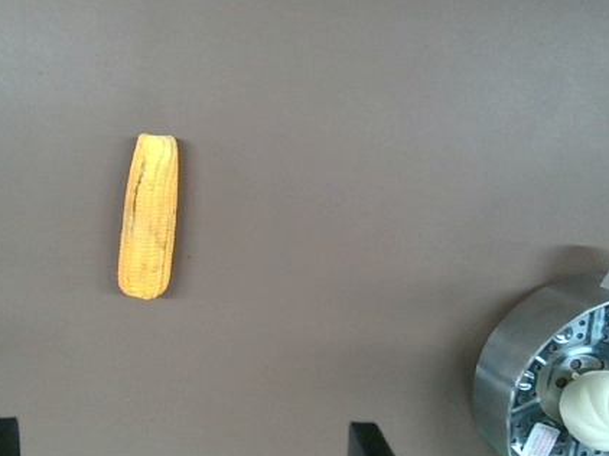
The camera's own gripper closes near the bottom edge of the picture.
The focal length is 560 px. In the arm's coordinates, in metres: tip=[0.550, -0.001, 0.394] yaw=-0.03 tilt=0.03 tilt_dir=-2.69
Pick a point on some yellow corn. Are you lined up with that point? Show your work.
Yellow corn: at (150, 208)
Spot straight below the gripper: (220, 240)
Gap right in the image ≈ -0.062 m
Gap up in the image ≈ 0.036 m
Image right, in the arm's axes = (cos(yaw), sin(yaw)) = (cos(-0.03), sin(-0.03)) = (1.000, -0.030)
Image up, in the arm's axes = (-sin(yaw), cos(yaw)) = (0.030, 1.000)
Move = gap right · image right + gap up · image up = -0.062 · (1.000, -0.030) + 0.036 · (0.030, 1.000) = (-0.061, 0.038) m
Target = tip + move = (0.550, -0.001) + (-0.061, 0.038) = (0.489, 0.037) m
Distance to move = √((-0.061)² + 0.038²) = 0.072 m
Lined up (within 0.02 m)? 0.072 ≥ 0.02, so no
